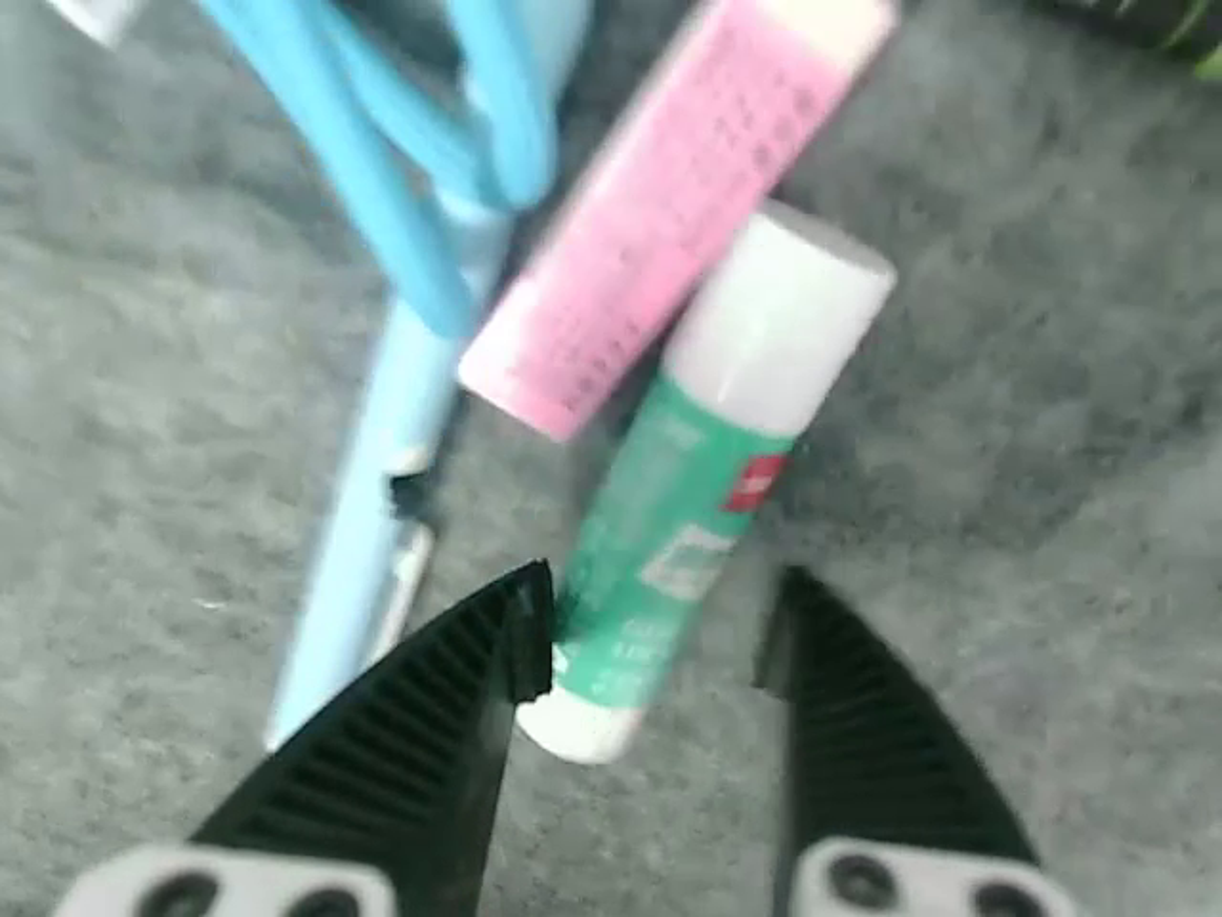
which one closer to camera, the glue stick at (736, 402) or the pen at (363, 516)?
The glue stick is the nearer one.
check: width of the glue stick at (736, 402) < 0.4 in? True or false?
false
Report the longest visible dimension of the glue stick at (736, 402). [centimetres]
That's around 9.6 cm.
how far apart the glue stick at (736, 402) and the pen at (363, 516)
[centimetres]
Roughly 6.4 cm.
